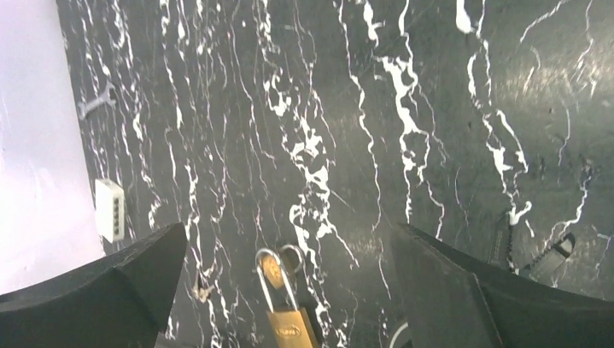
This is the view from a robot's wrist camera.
### As seen in the photo, which lies farther from the camera: the spot at pixel x=219, y=37 or the spot at pixel x=272, y=2?
the spot at pixel x=219, y=37

### Measure how much further back the spot at pixel x=43, y=57 is relative to the spot at pixel x=301, y=182. Report lengths in inches.
about 15 in

### Taking 14 in as the threshold, is the spot at pixel x=167, y=154 beyond it from the camera?
yes

### Tell me by how much the spot at pixel x=260, y=345 is farther from the camera than the spot at pixel x=493, y=59. Report lengths in inches.
about 8 in

### The spot at pixel x=272, y=2 to the spot at pixel x=493, y=59, how far? Report lengths in inches.
about 8 in

